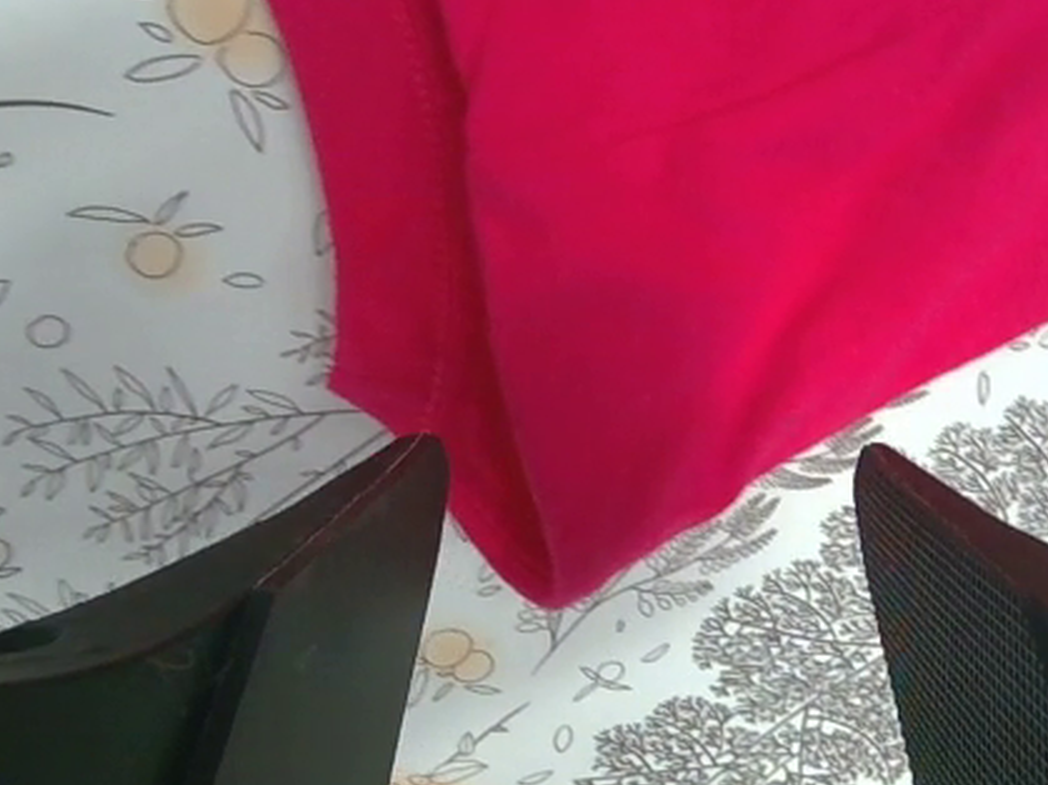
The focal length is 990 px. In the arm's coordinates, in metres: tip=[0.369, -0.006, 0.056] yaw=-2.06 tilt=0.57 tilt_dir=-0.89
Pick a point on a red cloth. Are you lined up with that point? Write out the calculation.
Red cloth: at (751, 71)
Going straight down, the gripper lands at: (600, 379)
Gap right in the image ~ 0.028 m
Gap up in the image ~ 0.054 m
Image right, in the arm's axes = (cos(yaw), sin(yaw)) = (cos(-2.06), sin(-2.06)) = (-0.470, -0.883)
Image up, in the arm's axes = (-sin(yaw), cos(yaw)) = (0.883, -0.470)
Move = gap right * image right + gap up * image up = 0.028 * (-0.470, -0.883) + 0.054 * (0.883, -0.470) = (0.035, -0.050) m
Goal = tip + move = (0.369, -0.006) + (0.035, -0.050) = (0.404, -0.056) m
Distance to move = sqrt(0.035**2 + (-0.050)**2) = 0.061 m
Lined up (within 0.02 m)? 0.061 >= 0.02, so no
